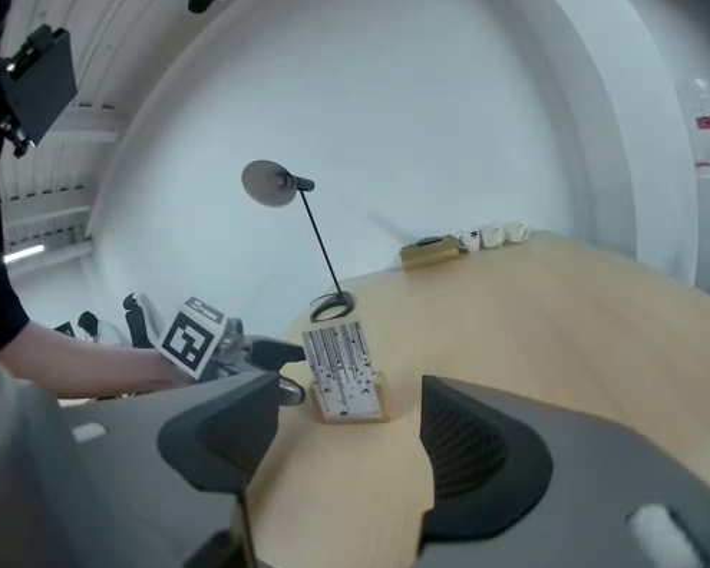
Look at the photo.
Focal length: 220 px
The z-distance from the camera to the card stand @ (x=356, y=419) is 267 millimeters.
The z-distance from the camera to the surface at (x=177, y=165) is 1163 millimeters.
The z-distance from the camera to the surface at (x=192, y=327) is 203 millimeters.
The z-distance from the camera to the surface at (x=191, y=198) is 1216 millimeters.
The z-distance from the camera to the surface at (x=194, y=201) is 1216 millimeters.
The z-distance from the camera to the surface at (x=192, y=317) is 205 millimeters.
